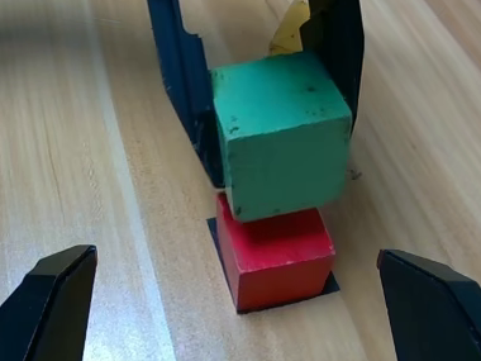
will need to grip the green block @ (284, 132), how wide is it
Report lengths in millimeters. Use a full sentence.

The breadth of the green block @ (284, 132) is about 42 millimeters.

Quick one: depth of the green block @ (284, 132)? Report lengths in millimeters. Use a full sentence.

The camera is separated from the green block @ (284, 132) by 154 millimeters.

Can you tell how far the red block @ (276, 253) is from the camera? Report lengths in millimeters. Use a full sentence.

From the lens, the red block @ (276, 253) is about 195 millimeters away.

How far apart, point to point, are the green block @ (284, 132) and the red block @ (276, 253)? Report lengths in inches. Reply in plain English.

Straight-line distance, the green block @ (284, 132) to the red block @ (276, 253): 2.2 inches.

